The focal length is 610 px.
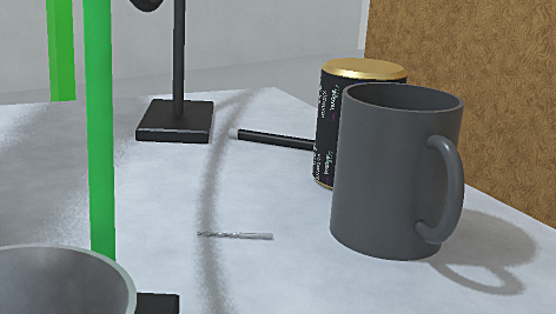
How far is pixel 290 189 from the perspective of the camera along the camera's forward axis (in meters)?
0.545

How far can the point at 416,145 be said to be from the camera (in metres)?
0.410

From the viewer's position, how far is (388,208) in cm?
42.7

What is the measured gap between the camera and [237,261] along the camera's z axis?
0.420m

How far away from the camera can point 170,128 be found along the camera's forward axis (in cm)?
63.9

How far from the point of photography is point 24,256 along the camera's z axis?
260 millimetres

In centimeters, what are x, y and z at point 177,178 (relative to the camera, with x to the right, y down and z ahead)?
(-9.3, 1.9, 55.1)

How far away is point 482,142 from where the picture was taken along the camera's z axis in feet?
2.573

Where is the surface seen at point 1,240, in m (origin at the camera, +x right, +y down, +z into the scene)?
(-0.197, 0.060, 0.420)

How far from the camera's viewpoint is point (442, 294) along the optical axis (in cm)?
40.3

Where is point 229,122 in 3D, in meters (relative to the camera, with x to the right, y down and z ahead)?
(-0.059, -0.041, 0.723)

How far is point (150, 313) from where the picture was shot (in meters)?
0.331
